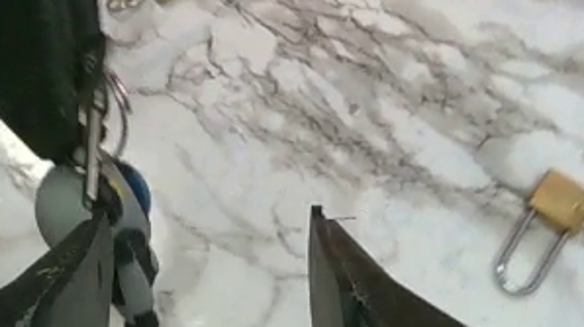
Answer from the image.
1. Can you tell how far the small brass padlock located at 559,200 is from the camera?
41.4 centimeters
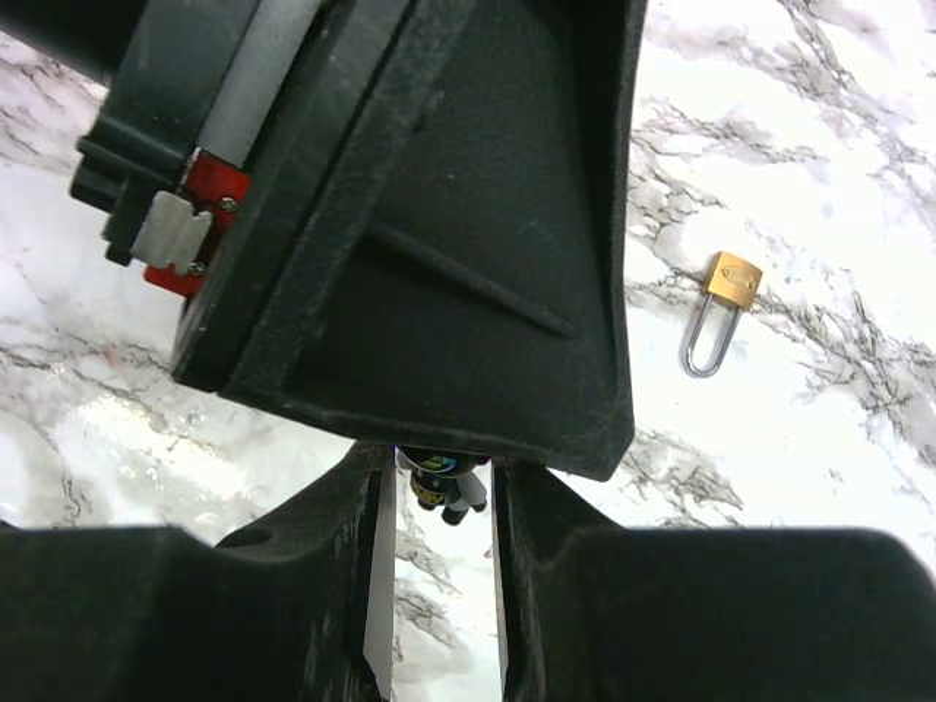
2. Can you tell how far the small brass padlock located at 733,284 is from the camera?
33.3 centimeters
